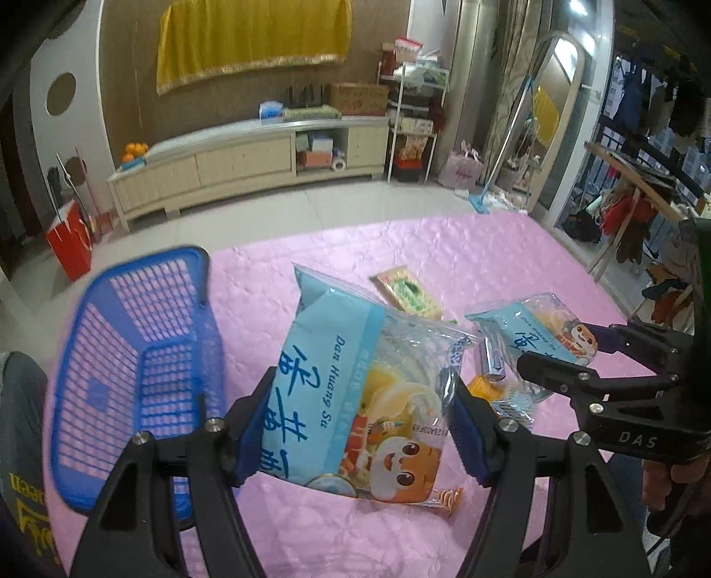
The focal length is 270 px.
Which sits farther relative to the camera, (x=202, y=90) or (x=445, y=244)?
(x=202, y=90)

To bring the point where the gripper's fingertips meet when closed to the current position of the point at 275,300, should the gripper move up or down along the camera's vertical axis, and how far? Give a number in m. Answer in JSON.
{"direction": "up", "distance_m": 0.032}

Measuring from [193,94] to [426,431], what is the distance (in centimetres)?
193.0

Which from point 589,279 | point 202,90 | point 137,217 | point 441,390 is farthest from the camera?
point 137,217

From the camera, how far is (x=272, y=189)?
1.505 metres

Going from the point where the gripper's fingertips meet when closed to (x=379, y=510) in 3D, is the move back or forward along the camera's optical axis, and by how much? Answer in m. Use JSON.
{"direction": "forward", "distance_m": 0.076}

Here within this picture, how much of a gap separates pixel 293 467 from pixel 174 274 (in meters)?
0.271

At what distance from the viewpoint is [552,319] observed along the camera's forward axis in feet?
0.514

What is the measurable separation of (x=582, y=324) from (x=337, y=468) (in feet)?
0.614

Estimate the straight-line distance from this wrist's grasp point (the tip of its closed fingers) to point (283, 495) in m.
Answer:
0.191

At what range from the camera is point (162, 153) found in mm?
999

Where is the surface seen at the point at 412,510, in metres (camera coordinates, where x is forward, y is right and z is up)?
(0.207, 0.053, -0.210)

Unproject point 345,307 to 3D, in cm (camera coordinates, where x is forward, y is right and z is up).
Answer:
(10.1, -0.5, -0.3)

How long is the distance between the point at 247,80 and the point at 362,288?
167.3 centimetres

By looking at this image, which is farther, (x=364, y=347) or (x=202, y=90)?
(x=202, y=90)

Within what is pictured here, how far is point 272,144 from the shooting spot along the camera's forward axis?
1.265 metres

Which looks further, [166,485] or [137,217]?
[137,217]

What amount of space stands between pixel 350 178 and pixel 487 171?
1014 millimetres

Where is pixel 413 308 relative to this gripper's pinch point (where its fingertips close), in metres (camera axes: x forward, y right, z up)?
(0.238, 0.074, 0.022)

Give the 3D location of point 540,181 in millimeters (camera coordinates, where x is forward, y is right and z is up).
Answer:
(1450, 1248, 808)

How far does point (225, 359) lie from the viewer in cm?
30.6

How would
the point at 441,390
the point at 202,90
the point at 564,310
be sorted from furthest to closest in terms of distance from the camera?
the point at 202,90 > the point at 564,310 > the point at 441,390

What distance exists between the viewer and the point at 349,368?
0.309 ft

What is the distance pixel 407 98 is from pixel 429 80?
205 mm

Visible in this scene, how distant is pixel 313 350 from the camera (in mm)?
95

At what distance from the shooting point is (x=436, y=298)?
0.404 m

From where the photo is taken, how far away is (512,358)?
151 millimetres
